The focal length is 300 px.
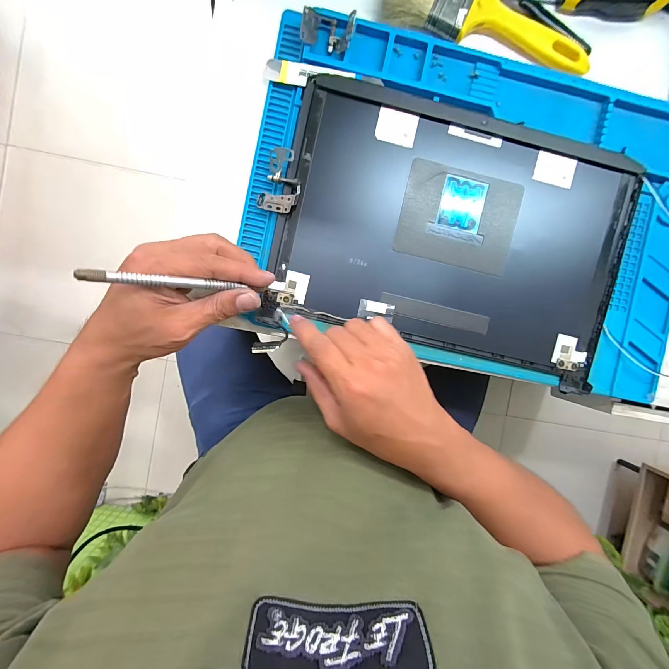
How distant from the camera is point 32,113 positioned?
1037 mm

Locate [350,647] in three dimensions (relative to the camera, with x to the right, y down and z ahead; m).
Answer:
(0.008, 0.164, 0.160)

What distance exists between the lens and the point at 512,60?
315 millimetres

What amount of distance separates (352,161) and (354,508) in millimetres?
317

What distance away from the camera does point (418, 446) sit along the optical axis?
0.24 m

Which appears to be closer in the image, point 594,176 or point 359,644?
point 359,644

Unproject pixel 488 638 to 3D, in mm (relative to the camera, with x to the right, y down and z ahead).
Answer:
(85, 167, 168)

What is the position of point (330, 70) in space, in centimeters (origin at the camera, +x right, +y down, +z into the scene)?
(-0.4, -25.9, 30.0)

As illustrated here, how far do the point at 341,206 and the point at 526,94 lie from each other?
0.24 metres

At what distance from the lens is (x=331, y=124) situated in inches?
11.98

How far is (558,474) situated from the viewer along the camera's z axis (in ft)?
3.63

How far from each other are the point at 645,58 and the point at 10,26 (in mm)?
1682

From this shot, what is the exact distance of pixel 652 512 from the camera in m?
1.00

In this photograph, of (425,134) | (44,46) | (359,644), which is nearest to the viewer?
(359,644)

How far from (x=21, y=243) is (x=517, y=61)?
1.43 metres

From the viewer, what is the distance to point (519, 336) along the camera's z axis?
33.4cm

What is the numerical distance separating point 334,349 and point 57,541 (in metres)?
0.31

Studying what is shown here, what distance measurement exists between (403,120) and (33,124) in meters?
1.41

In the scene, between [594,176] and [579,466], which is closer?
[594,176]

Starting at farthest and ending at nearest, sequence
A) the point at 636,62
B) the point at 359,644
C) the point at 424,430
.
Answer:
the point at 636,62, the point at 424,430, the point at 359,644

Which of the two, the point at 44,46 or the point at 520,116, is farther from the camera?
the point at 44,46

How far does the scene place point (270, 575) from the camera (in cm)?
18.4

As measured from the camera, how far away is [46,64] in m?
1.06
